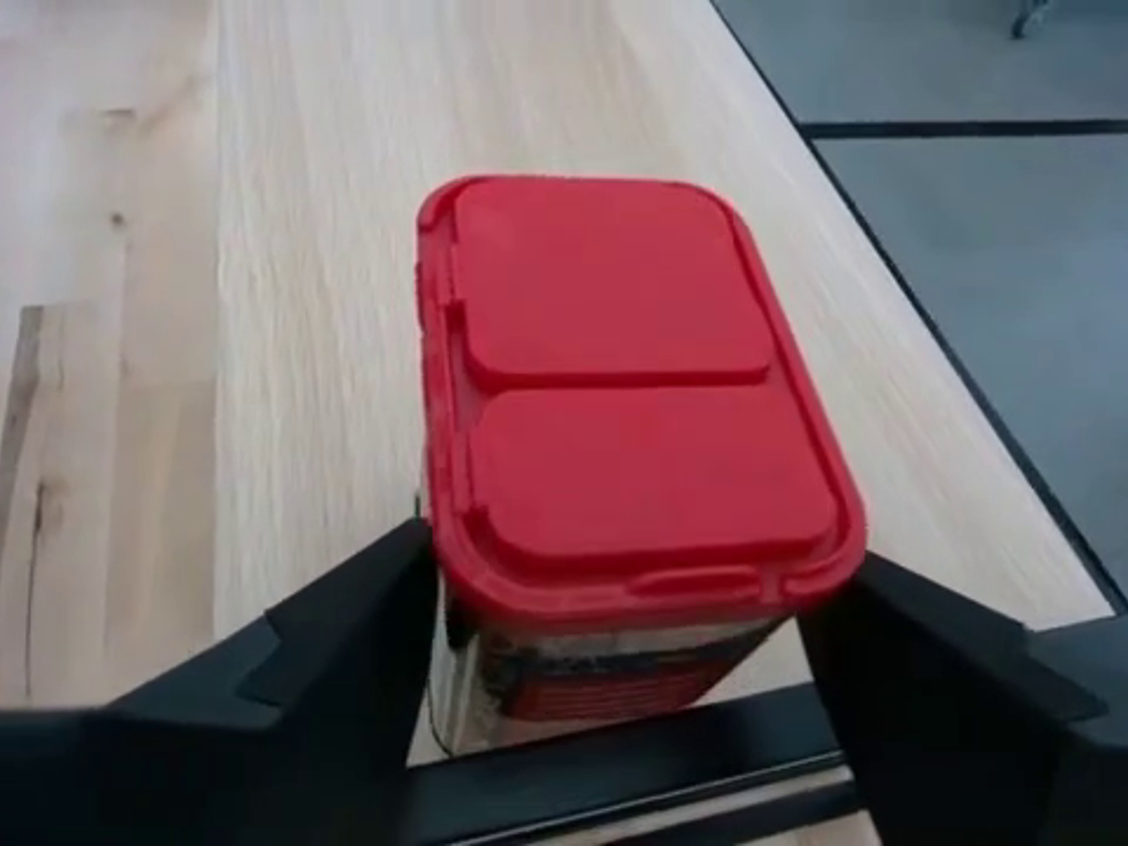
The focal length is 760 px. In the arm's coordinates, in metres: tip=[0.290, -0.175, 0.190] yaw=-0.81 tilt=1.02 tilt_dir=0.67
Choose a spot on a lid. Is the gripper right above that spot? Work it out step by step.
Lid: at (642, 492)
Going straight down, the gripper lands at: (620, 558)
Error right in the picture ≈ -0.005 m (as if seen from straight overhead; perspective puts the point's pixel right of the landing spot)
Error up in the picture ≈ -0.010 m (as if seen from straight overhead; perspective puts the point's pixel above the landing spot)
Picture right, in the arm's axes = (cos(yaw), sin(yaw)) = (cos(-0.81), sin(-0.81)) = (0.689, -0.724)
Picture up, in the arm's axes = (-sin(yaw), cos(yaw)) = (0.724, 0.689)
Move = error right * picture right + error up * picture up = -0.005 * (0.689, -0.724) + (-0.010) * (0.724, 0.689) = (-0.011, -0.003) m
Goal = tip + move = (0.290, -0.175) + (-0.011, -0.003) = (0.279, -0.178) m
Length of the move = sqrt((-0.011)^2 + (-0.003)^2) = 0.011 m
Lined up (within 0.02 m)? 0.011 < 0.02, so yes
